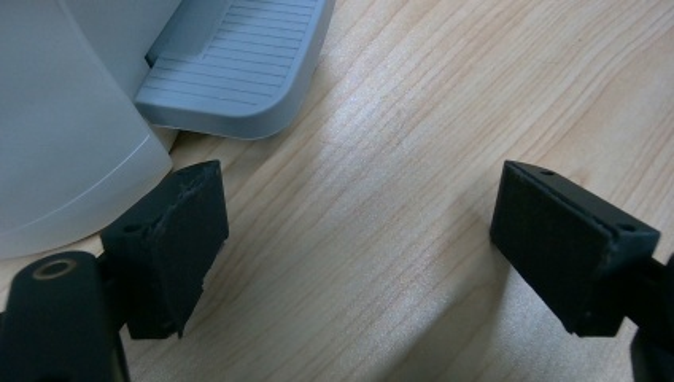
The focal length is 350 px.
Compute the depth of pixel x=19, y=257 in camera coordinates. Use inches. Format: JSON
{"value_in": 3.7}
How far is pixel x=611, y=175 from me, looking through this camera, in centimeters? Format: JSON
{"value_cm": 11.1}
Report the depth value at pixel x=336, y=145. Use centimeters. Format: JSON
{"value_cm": 11.5}
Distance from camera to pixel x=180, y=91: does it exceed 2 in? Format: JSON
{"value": true}
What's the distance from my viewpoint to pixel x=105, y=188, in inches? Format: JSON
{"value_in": 3.4}
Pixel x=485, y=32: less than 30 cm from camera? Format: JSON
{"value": true}
